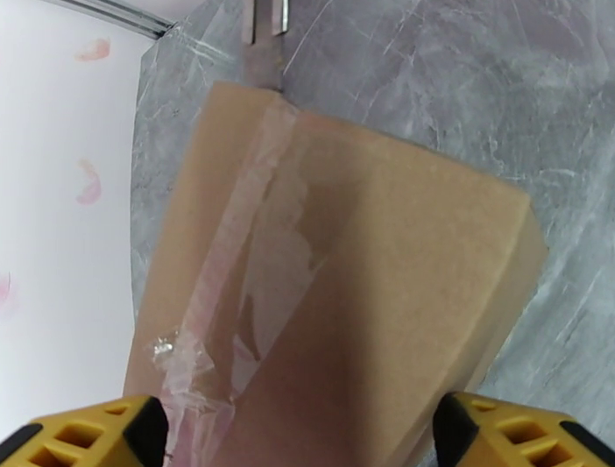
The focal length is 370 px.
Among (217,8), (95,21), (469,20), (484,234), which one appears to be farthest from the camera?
(95,21)

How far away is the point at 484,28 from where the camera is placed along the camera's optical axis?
22.4cm

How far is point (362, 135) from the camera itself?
10.1 cm

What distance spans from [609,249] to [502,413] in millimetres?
179

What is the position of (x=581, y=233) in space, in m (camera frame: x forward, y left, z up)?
(0.184, -0.175, 0.000)

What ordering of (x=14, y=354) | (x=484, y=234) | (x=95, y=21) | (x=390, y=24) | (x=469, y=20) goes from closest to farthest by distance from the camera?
(x=484, y=234), (x=469, y=20), (x=390, y=24), (x=14, y=354), (x=95, y=21)

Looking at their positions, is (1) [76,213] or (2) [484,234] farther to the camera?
(1) [76,213]

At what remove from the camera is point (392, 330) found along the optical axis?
92mm

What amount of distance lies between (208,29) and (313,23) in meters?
0.190

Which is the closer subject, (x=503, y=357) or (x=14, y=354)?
(x=503, y=357)

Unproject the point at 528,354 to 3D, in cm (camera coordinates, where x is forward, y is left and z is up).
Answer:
(19.9, -14.6, -7.9)

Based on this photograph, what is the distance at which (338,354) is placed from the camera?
0.329 feet

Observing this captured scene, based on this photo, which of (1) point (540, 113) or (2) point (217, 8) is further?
(2) point (217, 8)

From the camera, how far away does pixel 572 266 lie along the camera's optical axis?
18.6 cm

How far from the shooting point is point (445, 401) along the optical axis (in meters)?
0.086

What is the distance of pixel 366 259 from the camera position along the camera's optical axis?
0.098m

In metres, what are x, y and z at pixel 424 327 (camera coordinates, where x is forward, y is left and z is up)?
(0.087, -0.029, -0.023)

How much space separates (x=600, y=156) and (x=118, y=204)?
0.566 meters

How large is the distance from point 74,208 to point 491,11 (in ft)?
1.741

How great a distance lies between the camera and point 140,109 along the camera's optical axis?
51.7 cm

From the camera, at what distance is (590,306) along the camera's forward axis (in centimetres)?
17.6

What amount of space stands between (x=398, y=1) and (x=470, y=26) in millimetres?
75

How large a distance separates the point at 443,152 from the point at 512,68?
0.085m
